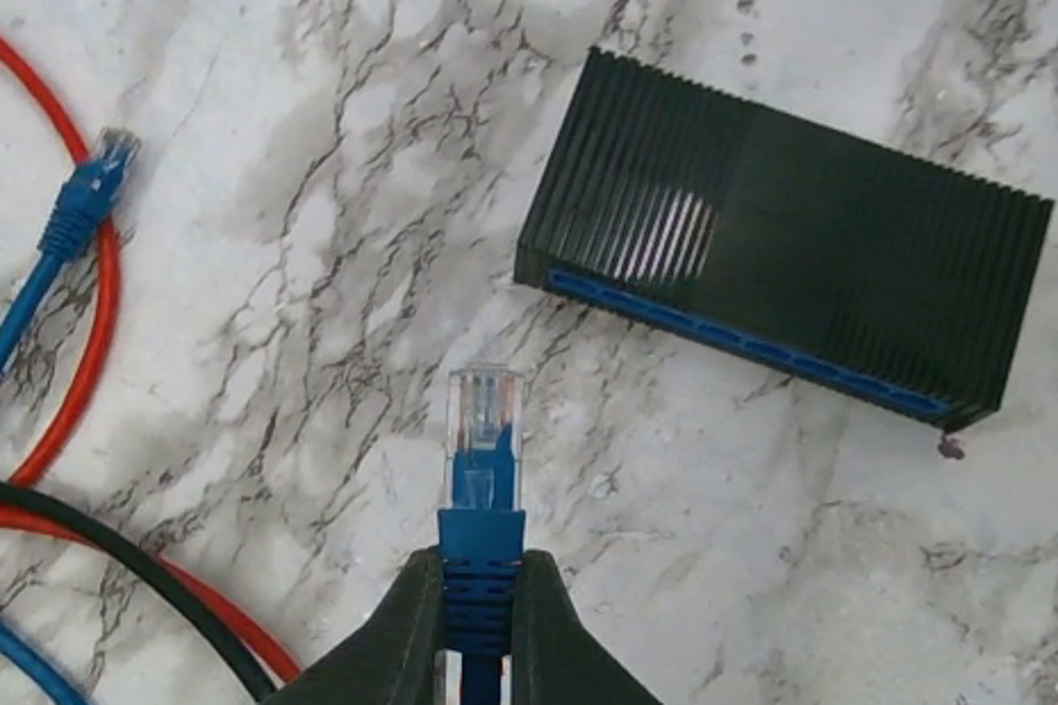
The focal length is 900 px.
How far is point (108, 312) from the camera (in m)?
0.264
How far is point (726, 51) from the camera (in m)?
0.285
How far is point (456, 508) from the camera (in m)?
0.132
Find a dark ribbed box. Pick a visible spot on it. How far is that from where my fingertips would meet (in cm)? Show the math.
Where the fingertips would meet: pixel (485, 572), depth ≈ 14.9 cm
Dark ribbed box: pixel (729, 221), depth ≈ 24.8 cm
Forward = object depth − fingertip depth = 24.8 − 14.9 = 9.9 cm
Right of the fingertips ≈ 6.3 cm
Down from the fingertips ≈ -8.5 cm
Total distance = √(forward² + right² + down²) = √(9.9² + 6.3² + (-8.5)²) = 14.5 cm
